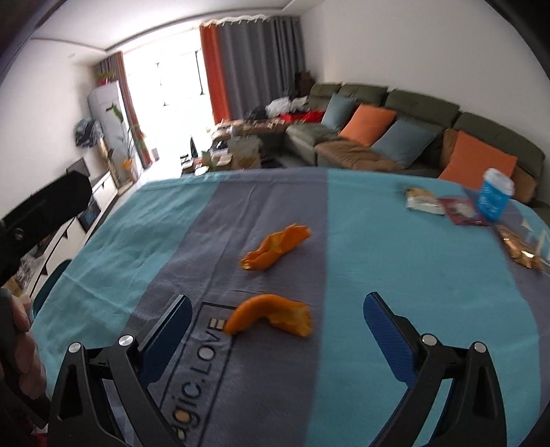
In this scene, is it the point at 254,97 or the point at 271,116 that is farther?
the point at 254,97

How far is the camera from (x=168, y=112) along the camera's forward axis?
3140 millimetres

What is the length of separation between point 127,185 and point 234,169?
255.4 centimetres

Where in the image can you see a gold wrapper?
[519, 249]

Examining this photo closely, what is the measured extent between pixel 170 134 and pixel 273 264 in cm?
436.3

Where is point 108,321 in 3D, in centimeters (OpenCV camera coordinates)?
(-16.6, 8.2, 14.7)

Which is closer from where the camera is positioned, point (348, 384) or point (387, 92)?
point (348, 384)

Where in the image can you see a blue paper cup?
(493,196)

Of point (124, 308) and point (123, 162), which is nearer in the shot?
point (124, 308)

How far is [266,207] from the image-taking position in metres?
0.267

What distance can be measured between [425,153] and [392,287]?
56.31 inches

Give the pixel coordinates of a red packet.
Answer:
(461,210)

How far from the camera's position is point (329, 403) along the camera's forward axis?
100 millimetres

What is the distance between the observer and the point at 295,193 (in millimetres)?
284

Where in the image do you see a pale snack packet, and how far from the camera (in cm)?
[421, 201], 24.1 cm

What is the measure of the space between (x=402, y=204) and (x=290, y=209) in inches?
6.12

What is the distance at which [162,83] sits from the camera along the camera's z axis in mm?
2711

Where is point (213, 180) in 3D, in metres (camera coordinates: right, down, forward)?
(-0.107, -0.097, 0.335)

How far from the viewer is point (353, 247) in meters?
0.204

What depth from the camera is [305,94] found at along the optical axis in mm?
2784

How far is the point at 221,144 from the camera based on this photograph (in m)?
1.460
